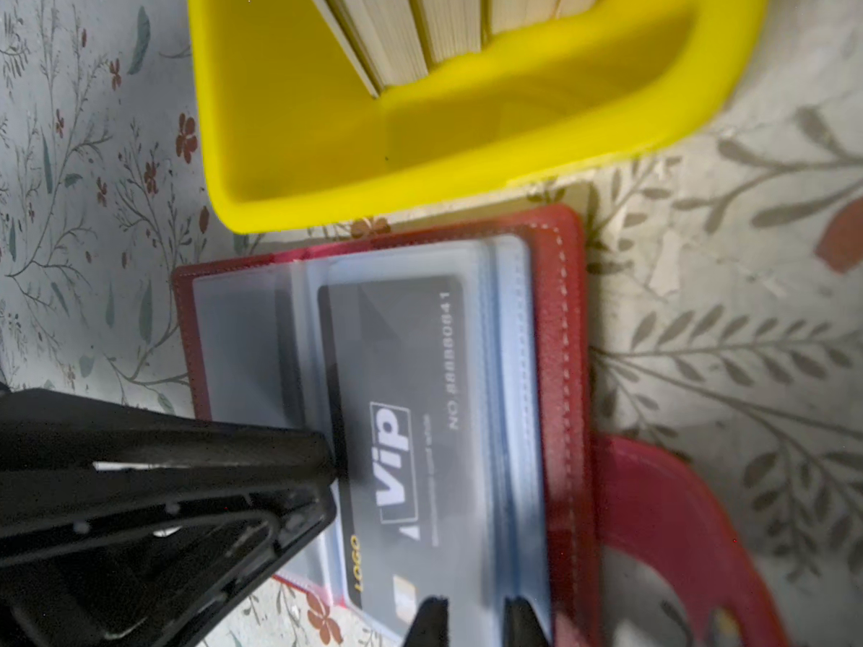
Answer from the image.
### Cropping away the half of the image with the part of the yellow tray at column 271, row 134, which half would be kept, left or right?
right

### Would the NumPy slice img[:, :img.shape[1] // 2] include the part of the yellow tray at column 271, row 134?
yes

